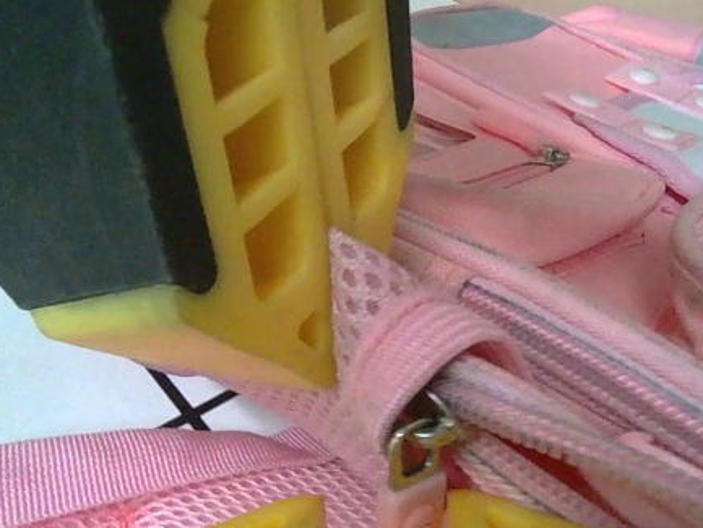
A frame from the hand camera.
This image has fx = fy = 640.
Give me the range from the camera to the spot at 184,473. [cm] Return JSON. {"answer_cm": 14.5}
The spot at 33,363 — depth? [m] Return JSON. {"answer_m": 0.207}
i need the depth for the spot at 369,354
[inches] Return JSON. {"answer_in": 3.2}
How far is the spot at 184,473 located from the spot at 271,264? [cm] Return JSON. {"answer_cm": 8.6}
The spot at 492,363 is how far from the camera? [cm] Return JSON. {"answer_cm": 8.4}
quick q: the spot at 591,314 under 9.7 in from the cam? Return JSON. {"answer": true}
